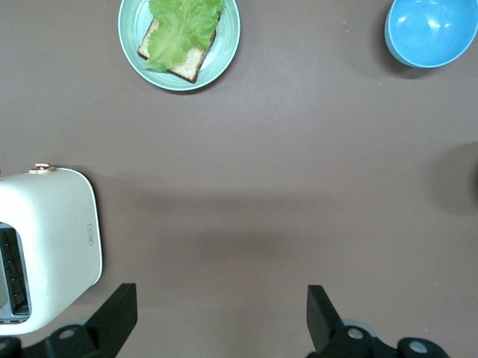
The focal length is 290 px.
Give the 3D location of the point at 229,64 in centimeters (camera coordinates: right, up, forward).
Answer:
(-2.0, 20.4, 49.5)

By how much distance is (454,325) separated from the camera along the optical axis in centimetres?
56.1

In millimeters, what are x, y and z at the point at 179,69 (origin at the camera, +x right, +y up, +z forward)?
(-103, 189, 480)

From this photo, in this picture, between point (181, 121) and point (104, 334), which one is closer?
point (104, 334)

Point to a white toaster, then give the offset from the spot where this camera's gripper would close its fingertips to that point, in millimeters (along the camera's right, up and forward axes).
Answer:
(52,239), offset (-260, -20, 246)

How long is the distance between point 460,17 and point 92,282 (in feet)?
2.476

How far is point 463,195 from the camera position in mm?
519

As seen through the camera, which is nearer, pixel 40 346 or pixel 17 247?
pixel 40 346

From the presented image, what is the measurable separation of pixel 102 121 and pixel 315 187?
1.315 ft

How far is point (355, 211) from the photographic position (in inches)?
20.75

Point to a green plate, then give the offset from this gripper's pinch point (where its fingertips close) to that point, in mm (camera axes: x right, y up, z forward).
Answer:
[135, 45], offset (-168, 291, 318)

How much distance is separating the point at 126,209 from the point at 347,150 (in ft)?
1.376

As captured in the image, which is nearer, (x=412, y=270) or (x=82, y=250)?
(x=82, y=250)

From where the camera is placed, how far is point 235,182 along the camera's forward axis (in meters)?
0.528

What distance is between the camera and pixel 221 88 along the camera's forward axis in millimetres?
502

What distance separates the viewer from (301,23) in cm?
48.2

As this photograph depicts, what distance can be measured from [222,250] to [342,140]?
299mm

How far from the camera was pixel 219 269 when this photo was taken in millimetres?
556

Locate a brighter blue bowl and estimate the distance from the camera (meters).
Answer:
[432,31], 0.468 meters

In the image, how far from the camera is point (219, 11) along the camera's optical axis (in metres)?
0.468
